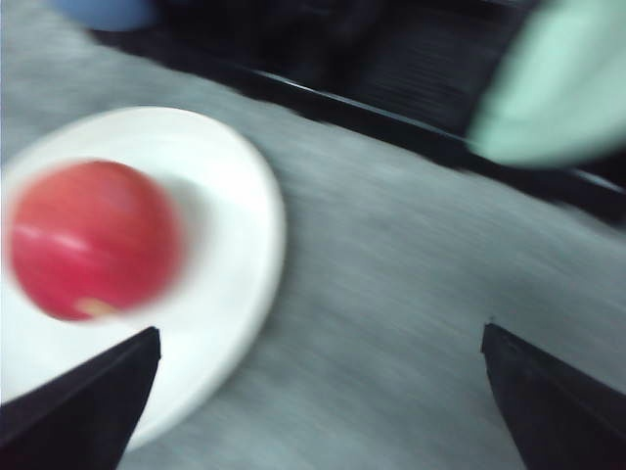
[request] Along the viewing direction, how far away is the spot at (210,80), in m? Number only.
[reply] 0.313
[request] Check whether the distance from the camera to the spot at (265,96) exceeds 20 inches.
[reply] No.
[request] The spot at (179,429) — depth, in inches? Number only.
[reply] 8.4
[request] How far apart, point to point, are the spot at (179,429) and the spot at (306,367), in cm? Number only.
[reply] 6.8
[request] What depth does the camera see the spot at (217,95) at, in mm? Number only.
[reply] 307
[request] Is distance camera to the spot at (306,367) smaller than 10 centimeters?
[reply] No.
